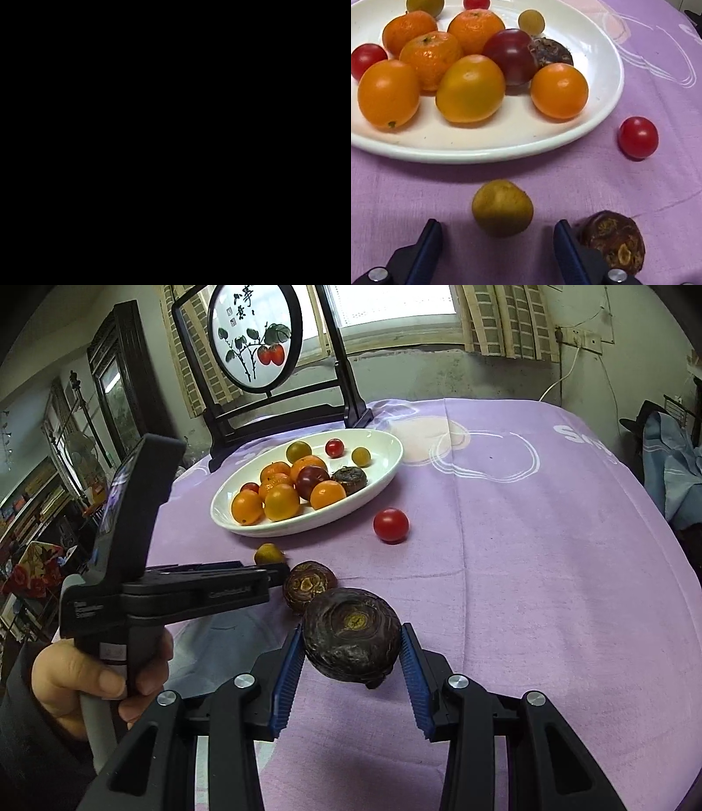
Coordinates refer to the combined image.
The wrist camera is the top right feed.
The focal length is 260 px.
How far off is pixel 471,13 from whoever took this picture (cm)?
17.1 centimeters
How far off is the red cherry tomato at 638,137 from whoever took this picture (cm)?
16.5 centimeters
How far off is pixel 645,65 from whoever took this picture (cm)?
24.9 centimeters
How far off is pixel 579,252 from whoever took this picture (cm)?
9.1 centimeters
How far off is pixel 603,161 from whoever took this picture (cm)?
16.8 centimeters
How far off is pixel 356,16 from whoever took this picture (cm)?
18.7 centimeters
